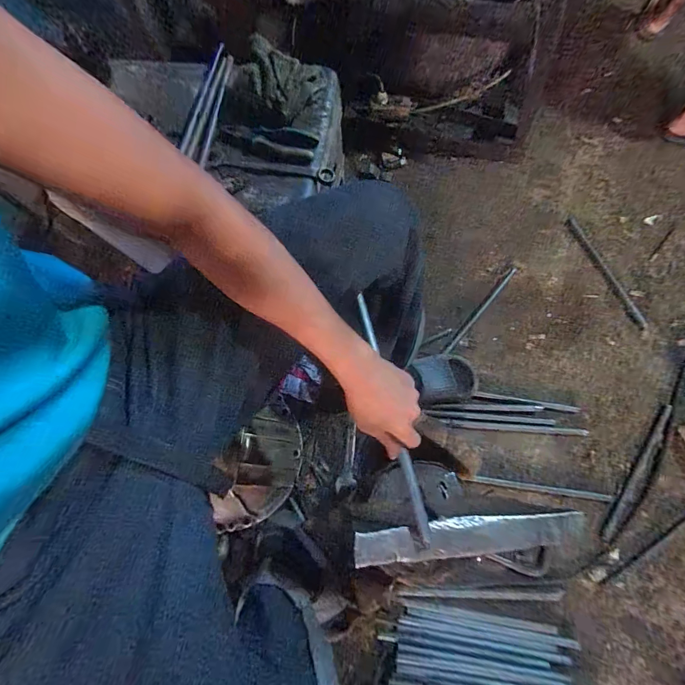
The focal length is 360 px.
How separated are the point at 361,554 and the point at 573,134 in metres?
1.21

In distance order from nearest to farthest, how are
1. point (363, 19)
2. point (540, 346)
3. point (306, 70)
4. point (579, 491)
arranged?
point (306, 70), point (579, 491), point (540, 346), point (363, 19)

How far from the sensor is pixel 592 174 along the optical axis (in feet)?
3.27

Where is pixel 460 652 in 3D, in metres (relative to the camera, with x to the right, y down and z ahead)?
(0.227, 0.598, 0.682)

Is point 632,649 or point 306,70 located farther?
point 632,649

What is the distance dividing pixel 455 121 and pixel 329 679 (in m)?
1.30

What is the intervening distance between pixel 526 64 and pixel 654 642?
134.5 centimetres

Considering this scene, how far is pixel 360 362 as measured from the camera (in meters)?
0.42

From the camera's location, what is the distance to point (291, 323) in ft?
1.28

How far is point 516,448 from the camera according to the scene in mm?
808

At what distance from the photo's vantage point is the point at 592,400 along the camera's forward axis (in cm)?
83.7

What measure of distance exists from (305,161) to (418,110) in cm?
65.4

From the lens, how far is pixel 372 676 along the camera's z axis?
676 millimetres

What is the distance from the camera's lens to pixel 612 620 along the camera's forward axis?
720 millimetres

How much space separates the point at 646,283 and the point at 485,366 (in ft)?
1.58

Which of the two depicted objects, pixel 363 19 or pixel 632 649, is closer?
pixel 632 649

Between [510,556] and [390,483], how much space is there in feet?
1.15

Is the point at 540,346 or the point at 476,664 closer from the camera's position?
the point at 476,664

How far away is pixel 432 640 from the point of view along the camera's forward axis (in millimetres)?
692

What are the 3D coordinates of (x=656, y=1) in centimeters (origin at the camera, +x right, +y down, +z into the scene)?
(89.0, -96.6, 103.9)

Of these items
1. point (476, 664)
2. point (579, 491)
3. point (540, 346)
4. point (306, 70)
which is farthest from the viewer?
point (540, 346)

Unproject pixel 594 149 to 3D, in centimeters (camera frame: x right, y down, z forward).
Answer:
(71.1, -54.5, 102.6)

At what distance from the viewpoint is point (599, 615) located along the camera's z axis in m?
0.72
